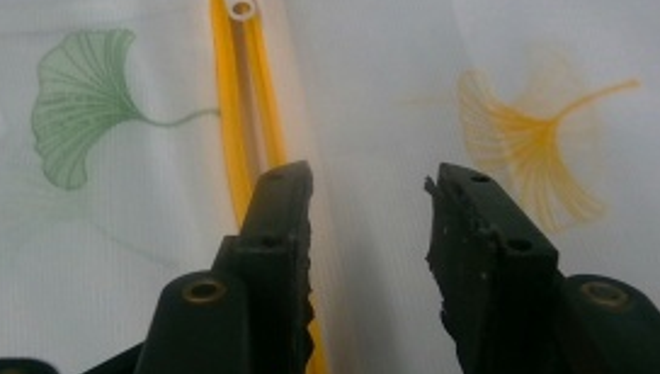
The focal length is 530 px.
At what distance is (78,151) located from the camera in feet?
0.502

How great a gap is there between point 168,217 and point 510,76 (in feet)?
0.367

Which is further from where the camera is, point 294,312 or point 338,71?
point 338,71

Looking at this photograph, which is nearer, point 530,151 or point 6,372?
point 6,372

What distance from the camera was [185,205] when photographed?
0.148 meters

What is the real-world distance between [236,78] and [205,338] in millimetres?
114

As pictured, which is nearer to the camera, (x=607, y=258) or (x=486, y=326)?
(x=486, y=326)

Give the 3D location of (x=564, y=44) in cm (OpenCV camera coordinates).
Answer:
(7.5, -4.5, 17.0)

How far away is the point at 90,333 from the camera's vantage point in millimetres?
136

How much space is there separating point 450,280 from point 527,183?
76mm

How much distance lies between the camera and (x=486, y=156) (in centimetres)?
15.6

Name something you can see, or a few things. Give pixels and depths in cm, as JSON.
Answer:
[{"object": "zipper", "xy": [248, 137], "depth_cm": 15.6}]

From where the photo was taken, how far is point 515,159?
15.6 centimetres

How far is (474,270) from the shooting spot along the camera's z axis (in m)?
0.078

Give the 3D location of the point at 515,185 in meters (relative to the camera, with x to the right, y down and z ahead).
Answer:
(0.053, 0.000, 0.153)

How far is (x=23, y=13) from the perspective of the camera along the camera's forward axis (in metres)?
0.169

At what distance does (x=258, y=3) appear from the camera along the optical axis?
17.2 cm

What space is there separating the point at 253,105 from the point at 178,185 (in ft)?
0.108
